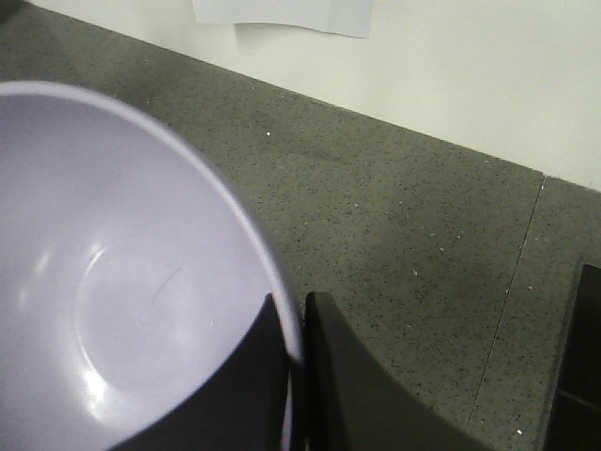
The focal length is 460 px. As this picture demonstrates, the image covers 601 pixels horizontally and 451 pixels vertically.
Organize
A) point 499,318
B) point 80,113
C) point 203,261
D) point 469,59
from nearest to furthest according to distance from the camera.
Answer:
1. point 80,113
2. point 203,261
3. point 499,318
4. point 469,59

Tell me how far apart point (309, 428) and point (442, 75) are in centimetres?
51.2

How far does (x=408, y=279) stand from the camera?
0.503 m

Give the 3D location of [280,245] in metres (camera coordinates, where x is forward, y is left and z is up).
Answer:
(0.534, 0.024, -0.036)

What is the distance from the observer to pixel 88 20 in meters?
0.788

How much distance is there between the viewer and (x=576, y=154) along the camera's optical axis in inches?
21.29

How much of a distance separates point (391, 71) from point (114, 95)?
1.316ft

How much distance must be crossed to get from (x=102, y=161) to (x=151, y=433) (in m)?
0.102

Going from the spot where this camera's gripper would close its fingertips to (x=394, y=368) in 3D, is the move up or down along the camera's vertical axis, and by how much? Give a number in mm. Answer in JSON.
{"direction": "down", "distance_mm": 118}

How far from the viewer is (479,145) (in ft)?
1.941

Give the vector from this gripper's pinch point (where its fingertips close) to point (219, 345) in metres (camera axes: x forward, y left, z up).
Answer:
(0.029, 0.026, -0.012)

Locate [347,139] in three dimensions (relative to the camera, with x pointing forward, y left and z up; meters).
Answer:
(0.618, -0.062, 0.099)

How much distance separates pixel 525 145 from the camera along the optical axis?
0.562m

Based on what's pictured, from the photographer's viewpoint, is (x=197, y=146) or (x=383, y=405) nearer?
(x=383, y=405)

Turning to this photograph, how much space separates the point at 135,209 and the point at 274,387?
97 millimetres

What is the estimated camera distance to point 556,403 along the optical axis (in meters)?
0.428

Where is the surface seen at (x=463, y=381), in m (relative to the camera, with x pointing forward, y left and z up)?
(0.442, -0.151, -0.156)

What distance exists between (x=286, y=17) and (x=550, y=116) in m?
0.320

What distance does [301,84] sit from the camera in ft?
2.155

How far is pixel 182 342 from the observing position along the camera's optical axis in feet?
0.514

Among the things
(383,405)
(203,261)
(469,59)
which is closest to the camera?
(383,405)

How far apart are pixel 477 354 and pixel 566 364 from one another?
8.1cm

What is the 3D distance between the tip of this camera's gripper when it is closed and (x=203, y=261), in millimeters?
47

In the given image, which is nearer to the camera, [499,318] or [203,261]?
[203,261]

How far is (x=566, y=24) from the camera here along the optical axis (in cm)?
43.8

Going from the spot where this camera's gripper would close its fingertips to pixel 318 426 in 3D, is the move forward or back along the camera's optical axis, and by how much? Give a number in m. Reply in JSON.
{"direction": "back", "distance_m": 0.038}
